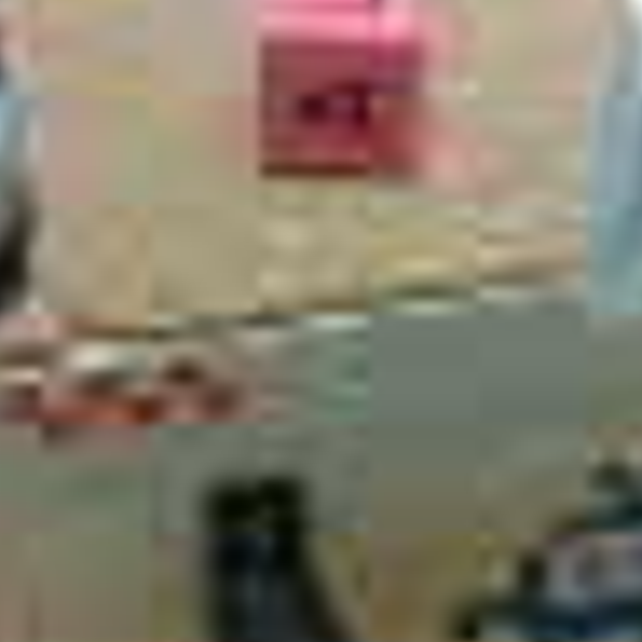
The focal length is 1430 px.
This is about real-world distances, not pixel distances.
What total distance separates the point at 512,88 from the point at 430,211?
5.9cm

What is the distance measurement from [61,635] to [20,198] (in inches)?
4.13

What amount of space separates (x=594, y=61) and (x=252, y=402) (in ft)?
0.453

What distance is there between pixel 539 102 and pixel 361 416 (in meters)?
0.097

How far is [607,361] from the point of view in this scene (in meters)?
0.327

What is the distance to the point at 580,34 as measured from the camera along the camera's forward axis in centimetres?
38.3

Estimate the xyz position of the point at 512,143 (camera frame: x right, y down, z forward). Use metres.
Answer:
(0.046, -0.042, 0.341)

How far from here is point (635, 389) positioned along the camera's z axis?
1.101ft

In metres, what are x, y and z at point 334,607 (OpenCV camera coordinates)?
(0.003, 0.070, 0.357)

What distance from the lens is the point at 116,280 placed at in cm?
29.7

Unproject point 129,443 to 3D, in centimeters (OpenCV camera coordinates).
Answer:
(-4.0, 2.6, 30.2)

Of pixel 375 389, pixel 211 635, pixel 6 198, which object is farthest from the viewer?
pixel 211 635

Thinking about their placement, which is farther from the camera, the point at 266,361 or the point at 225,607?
the point at 225,607

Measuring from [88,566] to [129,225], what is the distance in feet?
0.253

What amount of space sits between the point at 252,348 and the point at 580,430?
0.090 m

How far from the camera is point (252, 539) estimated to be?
1.046 ft

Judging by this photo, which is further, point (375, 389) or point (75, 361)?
point (375, 389)

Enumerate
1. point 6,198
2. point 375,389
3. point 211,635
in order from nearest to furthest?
point 6,198
point 375,389
point 211,635

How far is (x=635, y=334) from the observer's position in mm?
323

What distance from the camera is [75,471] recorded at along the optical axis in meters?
0.302

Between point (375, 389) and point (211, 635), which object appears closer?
point (375, 389)

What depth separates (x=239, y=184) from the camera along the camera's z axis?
0.326 m

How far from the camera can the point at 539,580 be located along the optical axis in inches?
14.62
